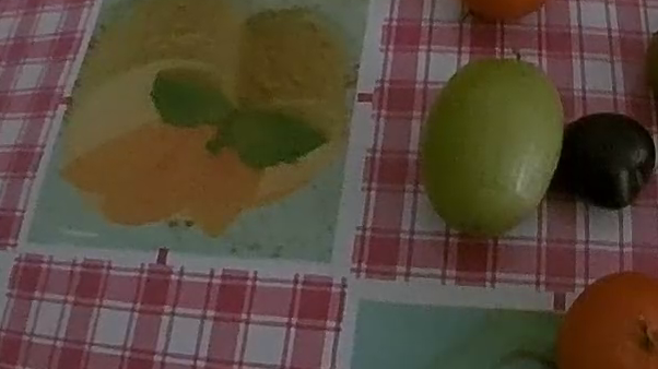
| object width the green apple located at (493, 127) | 3.7 cm |
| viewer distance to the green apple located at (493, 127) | 17.6 cm |
